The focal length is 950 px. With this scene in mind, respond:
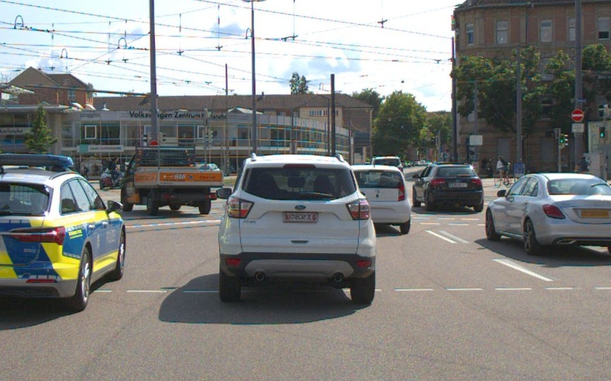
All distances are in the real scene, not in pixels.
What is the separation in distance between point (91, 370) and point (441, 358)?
2818 mm

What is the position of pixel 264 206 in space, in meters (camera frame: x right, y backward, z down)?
(-0.44, -10.15, 0.17)

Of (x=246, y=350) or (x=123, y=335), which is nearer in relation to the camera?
(x=246, y=350)

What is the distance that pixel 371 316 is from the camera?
32.9 ft

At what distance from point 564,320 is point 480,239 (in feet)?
34.6

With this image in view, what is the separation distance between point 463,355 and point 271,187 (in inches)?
121

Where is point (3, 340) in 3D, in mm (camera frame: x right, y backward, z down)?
(-2688, -8336, 1271)

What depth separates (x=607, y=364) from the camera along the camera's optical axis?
7.74m

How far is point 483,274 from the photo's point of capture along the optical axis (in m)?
14.2

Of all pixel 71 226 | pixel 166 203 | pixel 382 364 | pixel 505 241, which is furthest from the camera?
pixel 166 203

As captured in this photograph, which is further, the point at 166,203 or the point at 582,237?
the point at 166,203

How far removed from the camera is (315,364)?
7.61 m

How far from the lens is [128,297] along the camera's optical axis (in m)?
11.2

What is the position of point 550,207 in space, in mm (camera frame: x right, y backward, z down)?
(4247, -16901, 287)

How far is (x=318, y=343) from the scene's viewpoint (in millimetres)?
8419

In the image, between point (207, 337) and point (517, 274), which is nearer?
point (207, 337)

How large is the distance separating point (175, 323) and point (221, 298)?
5.80 feet

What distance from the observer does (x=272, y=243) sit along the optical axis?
10.1m

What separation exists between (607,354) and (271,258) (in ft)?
11.5

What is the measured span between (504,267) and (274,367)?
8.66 m

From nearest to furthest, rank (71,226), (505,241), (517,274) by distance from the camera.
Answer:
1. (71,226)
2. (517,274)
3. (505,241)

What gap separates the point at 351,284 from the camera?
425 inches

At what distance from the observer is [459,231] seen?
22103 mm
